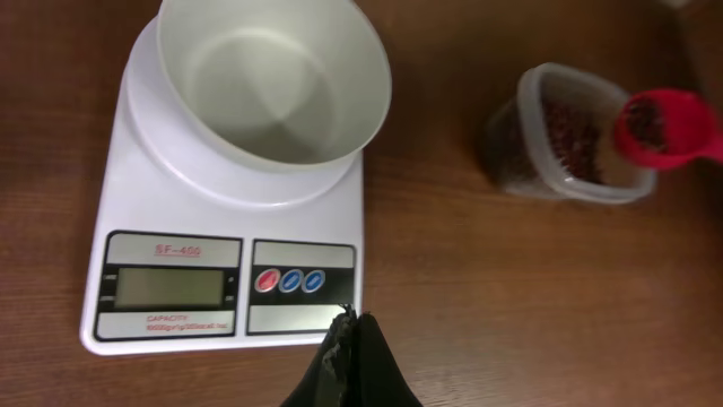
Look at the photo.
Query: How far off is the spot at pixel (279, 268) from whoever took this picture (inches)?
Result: 8.8 inches
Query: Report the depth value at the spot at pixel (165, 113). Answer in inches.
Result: 7.9 inches
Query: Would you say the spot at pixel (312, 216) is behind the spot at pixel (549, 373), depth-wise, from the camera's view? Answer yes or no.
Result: No
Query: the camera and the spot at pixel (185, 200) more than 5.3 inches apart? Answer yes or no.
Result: Yes
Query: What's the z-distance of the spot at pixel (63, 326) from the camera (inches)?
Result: 7.4 inches
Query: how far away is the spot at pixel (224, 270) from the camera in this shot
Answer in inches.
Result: 8.3 inches
